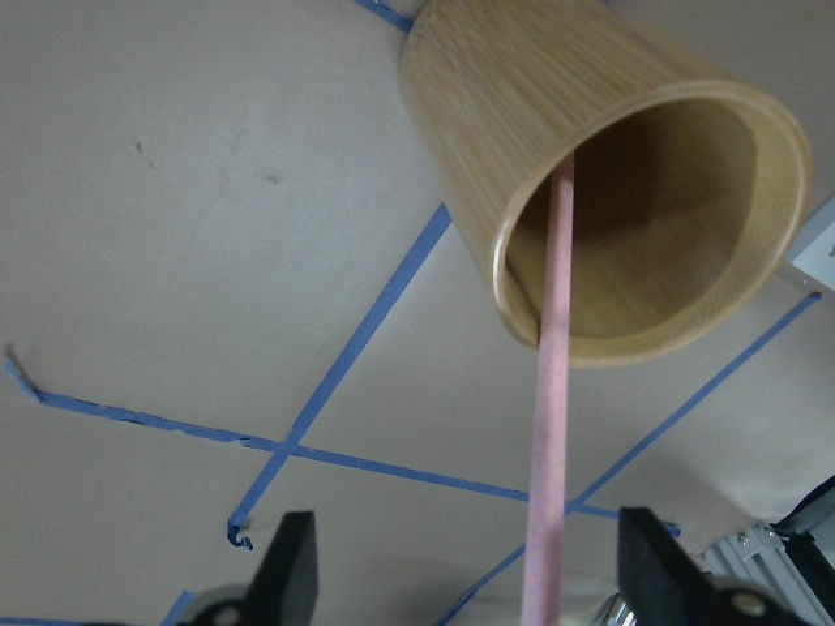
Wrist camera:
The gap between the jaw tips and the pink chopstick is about 4.9 cm.
